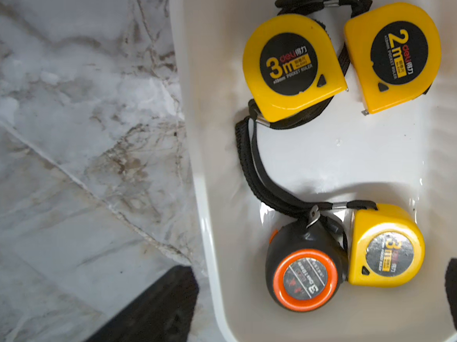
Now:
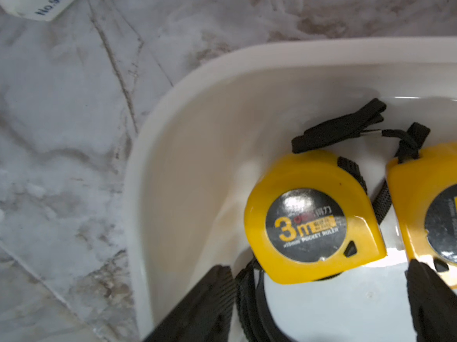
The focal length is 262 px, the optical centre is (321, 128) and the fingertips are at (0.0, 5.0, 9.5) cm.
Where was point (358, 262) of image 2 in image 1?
[327, 91]
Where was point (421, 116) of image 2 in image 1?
out of view
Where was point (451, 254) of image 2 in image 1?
[389, 78]
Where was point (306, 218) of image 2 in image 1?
[289, 58]
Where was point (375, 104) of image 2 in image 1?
out of view
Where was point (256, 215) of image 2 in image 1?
[252, 57]
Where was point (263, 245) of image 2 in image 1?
[258, 83]
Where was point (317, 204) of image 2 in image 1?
[296, 45]
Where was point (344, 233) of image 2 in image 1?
[316, 68]
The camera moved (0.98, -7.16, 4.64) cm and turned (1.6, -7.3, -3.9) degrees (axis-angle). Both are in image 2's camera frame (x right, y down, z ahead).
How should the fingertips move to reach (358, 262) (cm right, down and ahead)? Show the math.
Same point in image 1: (327, 91)
Lens distortion: small
Corrected for the turn = (327, 91) rotated by (-1.6, 7.3, 3.9) degrees = (363, 100)
Shift in y = 100 - 262 = -162 px
Pixels from centre = 100 - 128 = -28 px
Depth = (focal length · move down - pixels from centre · move ahead) / shift = (262 · (-7.16) - (-28) · 4.64) / (-162) = (-1875.92 - (-129.92)) / (-162) = -1746 / (-162) = 10.8 cm
Right of the camera ≈ 1.5 cm
Down from the camera ≈ 5.2 cm
From the fingertips = (right, down, depth) - fingertips = (1.5, 5.2, 10.8) - (0.0, 5.0, 9.5) = (1.5, 0.2, 1.3) cm
Would closing now pinch that exact spot? maybe
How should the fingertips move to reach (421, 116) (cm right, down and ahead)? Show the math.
Same point in image 1: out of view, so can't triangulate
Estimated depth ≈ 12.7 cm
Right of the camera = (x - centre x) · depth / focal length = (421 - 321) · 12.7 / 262 = 4.8 cm
Down from the camera = (y - centre y) · depth / focal length = (116 - 128) · 12.7 / 262 = -0.6 cm
From the fingertips = (right, down, depth) - fingertips = (4.8, -0.6, 12.7) - (0.0, 5.0, 9.5) = (4.8, -5.6, 3.2) cm
Would closing now pinch that exact spot? no
